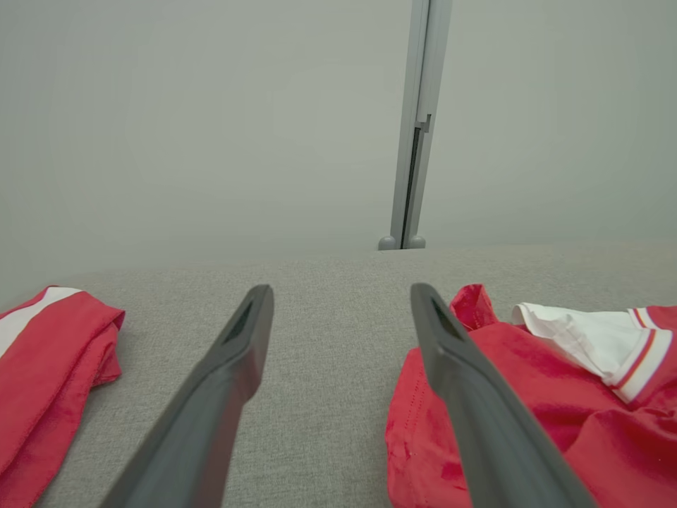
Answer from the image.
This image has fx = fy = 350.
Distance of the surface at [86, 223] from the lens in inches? 28.1 inches
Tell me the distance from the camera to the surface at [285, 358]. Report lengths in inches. 10.8 inches
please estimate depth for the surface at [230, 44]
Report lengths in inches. 23.9 inches
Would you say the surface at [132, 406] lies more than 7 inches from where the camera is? Yes
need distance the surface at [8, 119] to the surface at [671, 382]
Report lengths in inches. 37.6 inches
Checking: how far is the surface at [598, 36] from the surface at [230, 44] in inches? 27.7 inches
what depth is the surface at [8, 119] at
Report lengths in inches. 24.1 inches
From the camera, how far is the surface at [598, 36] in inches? 25.8 inches
